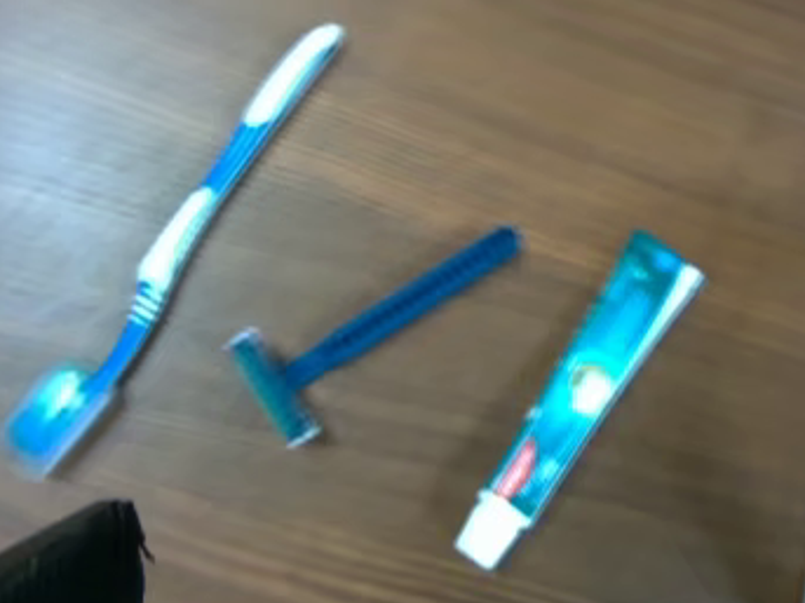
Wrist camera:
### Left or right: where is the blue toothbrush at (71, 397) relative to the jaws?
Left.

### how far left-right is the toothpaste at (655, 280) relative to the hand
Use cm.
Right 5.8 cm.

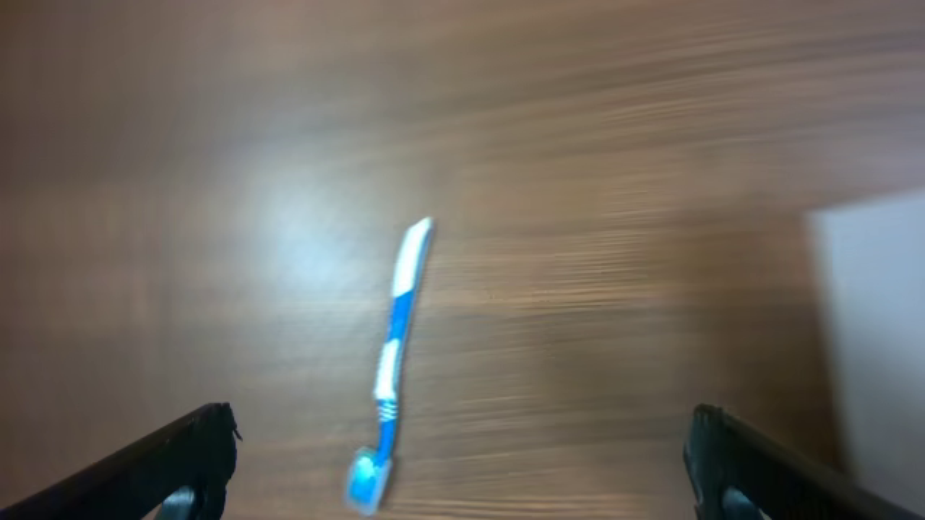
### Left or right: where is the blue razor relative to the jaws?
Left.

